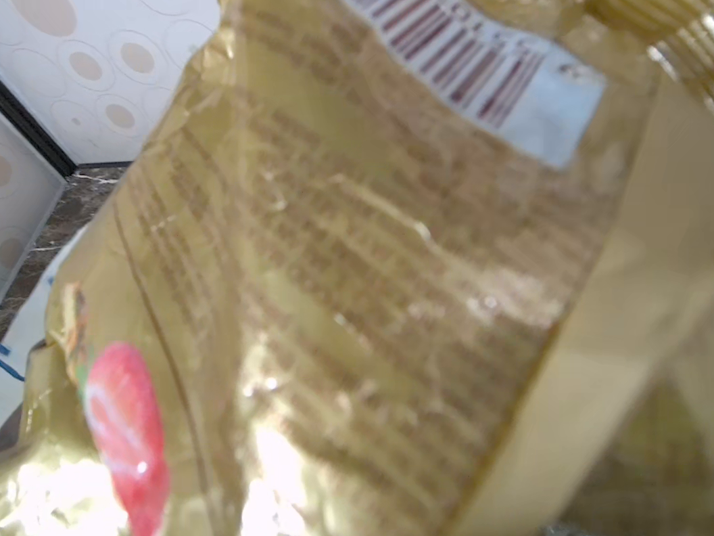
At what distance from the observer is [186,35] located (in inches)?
26.36

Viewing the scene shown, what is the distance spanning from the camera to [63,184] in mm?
958

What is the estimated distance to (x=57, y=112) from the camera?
829mm

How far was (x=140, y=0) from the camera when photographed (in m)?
0.621

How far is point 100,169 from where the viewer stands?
0.907 m

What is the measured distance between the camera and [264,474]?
0.178 ft

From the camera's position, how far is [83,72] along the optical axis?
2.440 ft

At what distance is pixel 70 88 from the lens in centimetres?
77.8

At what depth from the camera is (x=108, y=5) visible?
2.064ft
